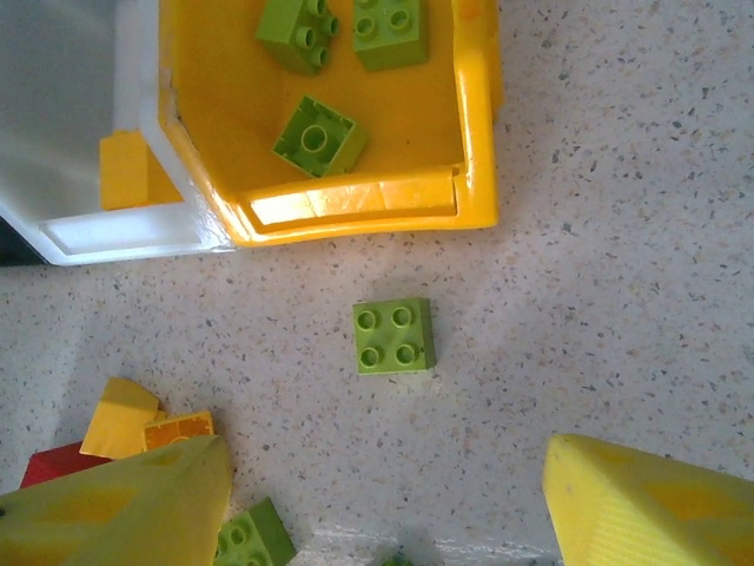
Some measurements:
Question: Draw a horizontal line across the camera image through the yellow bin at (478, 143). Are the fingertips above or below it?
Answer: below

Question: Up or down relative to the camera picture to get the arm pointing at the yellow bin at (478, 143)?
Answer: up

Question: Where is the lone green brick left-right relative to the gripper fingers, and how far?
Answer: right: 4 millimeters

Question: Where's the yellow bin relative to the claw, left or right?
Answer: right

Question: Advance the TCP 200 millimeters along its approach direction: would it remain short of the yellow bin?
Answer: no

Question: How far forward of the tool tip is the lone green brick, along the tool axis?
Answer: 103 millimeters

